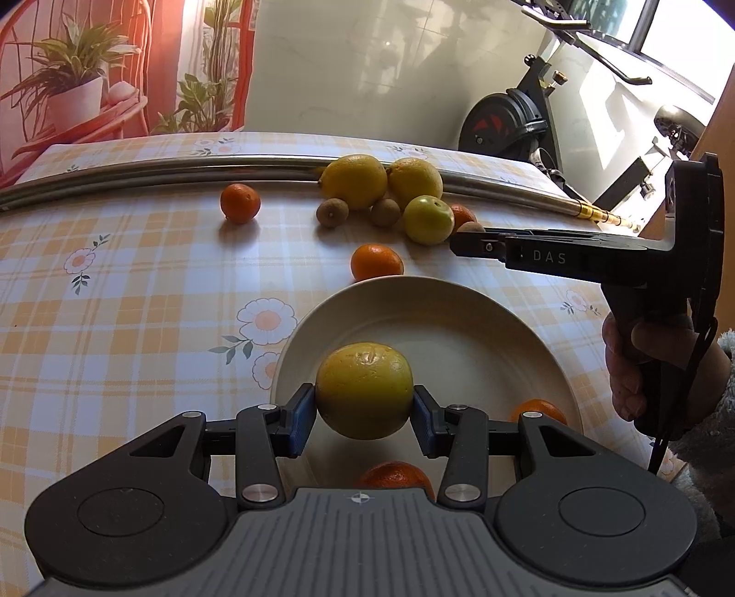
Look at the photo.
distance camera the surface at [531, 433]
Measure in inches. Maybe 3.1 inches.
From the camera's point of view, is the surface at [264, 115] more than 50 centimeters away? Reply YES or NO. YES
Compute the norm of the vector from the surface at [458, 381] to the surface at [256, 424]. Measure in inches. Estimated: 6.4 inches.
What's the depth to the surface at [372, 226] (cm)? Depth: 31.8 centimeters.
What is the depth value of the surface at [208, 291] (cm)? The depth is 22.8 centimeters.
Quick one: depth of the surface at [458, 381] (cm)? 22.2 centimeters from the camera.
